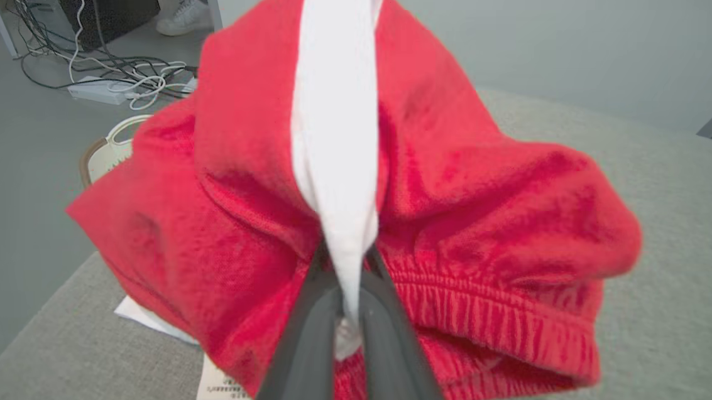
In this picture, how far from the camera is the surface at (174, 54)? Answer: 122.2 centimeters
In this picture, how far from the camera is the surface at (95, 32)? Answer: 120.5 centimeters
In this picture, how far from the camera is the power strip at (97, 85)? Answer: 100.3 centimeters
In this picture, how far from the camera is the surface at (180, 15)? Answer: 132.3 centimeters
